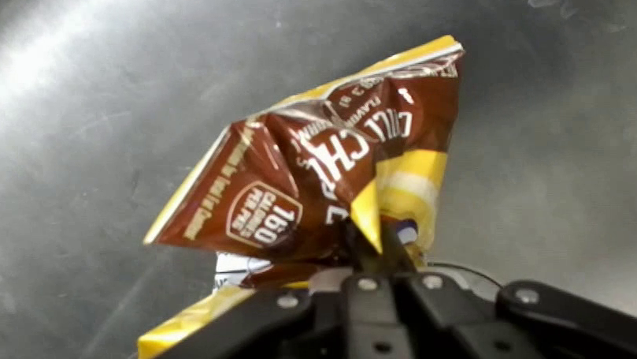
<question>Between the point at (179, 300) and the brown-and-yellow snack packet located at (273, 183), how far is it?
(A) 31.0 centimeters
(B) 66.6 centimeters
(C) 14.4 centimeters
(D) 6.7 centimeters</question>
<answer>(C)</answer>
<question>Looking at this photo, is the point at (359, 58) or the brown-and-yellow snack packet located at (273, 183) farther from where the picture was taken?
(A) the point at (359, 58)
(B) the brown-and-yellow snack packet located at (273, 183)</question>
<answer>(A)</answer>
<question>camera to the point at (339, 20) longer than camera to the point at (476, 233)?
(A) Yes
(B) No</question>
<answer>(B)</answer>
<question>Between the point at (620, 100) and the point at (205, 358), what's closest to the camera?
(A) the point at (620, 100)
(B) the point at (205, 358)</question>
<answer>(B)</answer>
